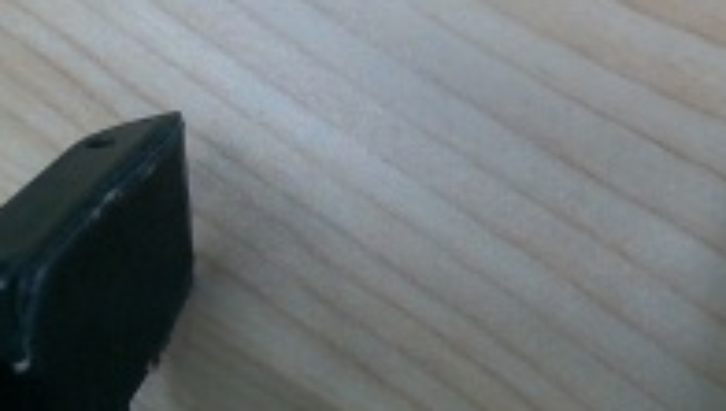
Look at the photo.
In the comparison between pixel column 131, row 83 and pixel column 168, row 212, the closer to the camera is pixel column 168, row 212.
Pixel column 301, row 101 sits 4.5 in from the camera.
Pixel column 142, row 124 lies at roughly 3.5 in from the camera.
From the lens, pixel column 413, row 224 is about 4.2 in away.
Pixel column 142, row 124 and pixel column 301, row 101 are 1.2 in apart.
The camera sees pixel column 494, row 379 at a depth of 3.9 in.
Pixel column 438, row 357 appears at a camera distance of 4.0 in.
